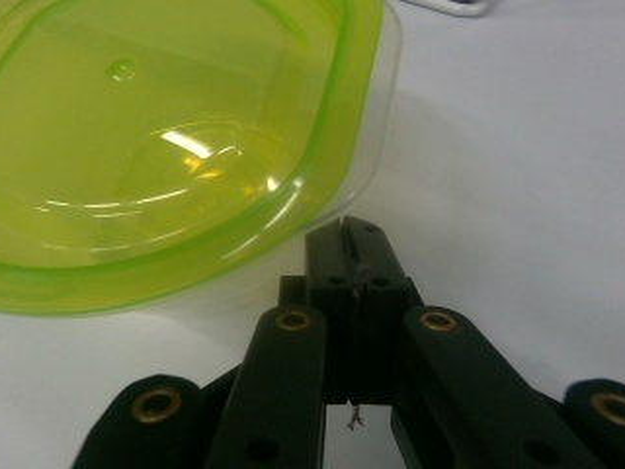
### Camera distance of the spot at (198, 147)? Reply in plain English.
The camera sees the spot at (198, 147) at a depth of 14.2 cm.

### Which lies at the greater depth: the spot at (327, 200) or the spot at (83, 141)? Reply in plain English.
Of the spot at (327, 200) and the spot at (83, 141), the one sitting further away is the spot at (83, 141).

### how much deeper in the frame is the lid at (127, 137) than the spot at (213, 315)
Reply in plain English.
The camera's distance to the lid at (127, 137) is greater than its distance to the spot at (213, 315) by 4.5 cm.

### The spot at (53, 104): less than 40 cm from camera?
Yes

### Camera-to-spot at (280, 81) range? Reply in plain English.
Relative to the camera, the spot at (280, 81) sits at a depth of 15.8 cm.

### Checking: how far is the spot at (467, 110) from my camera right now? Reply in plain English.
The camera depth at the spot at (467, 110) is 14.8 cm.

